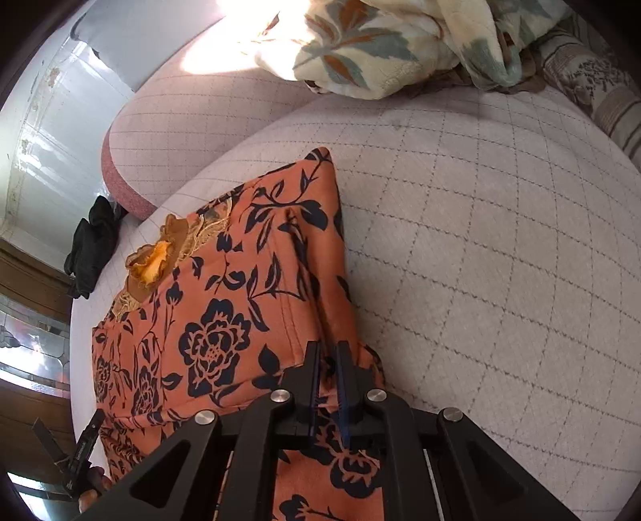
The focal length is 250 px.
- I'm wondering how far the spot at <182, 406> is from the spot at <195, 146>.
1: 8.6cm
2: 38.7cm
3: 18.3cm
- 2
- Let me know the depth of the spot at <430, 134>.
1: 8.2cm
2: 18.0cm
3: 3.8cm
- 2
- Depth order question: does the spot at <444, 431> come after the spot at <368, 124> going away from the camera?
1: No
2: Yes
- 1
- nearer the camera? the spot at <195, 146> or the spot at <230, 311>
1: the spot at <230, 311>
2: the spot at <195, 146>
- 1
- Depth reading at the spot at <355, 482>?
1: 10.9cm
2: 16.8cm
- 1
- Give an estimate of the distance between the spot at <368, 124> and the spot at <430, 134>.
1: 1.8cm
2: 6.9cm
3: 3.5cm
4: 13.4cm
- 2
